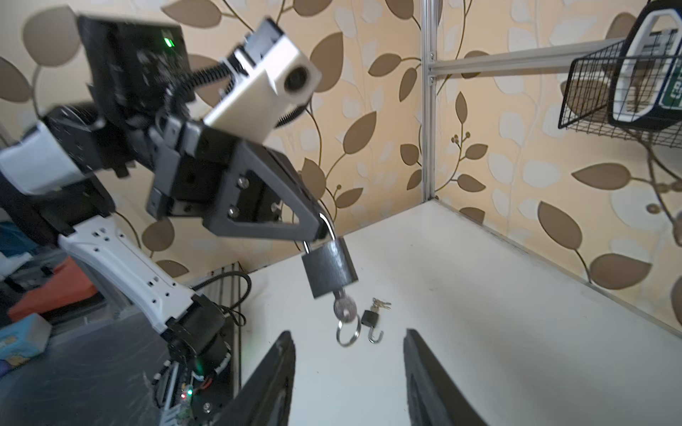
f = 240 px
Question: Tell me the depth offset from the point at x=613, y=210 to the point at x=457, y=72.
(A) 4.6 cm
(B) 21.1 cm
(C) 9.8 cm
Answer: (B) 21.1 cm

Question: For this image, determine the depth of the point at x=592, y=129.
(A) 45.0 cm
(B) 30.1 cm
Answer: (A) 45.0 cm

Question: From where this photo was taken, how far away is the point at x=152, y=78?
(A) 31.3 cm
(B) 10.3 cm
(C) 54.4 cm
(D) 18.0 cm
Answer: (D) 18.0 cm

